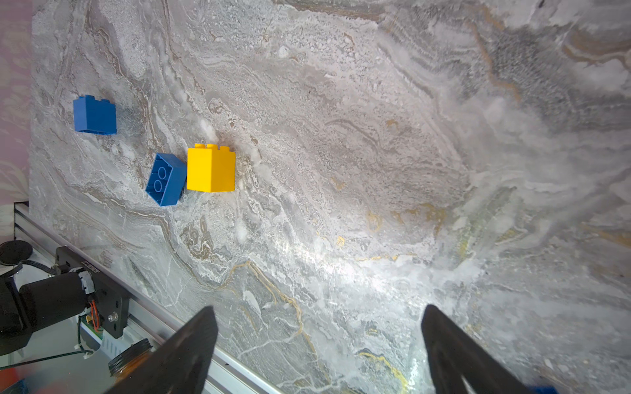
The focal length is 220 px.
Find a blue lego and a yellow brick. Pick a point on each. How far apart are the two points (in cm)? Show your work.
Blue lego: pixel (95, 112), depth: about 29.3 cm
Yellow brick: pixel (211, 164), depth: about 20.8 cm
Gap in the image plane: about 20.9 cm
Depth gap = 29.3 - 20.8 = 8.5 cm
Straight-line distance = sqrt(gap in the image plane^2 + depth gap^2) = sqrt(20.9^2 + 8.5^2) = 22.6 cm
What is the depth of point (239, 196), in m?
0.237
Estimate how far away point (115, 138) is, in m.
0.317
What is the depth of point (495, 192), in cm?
15.1
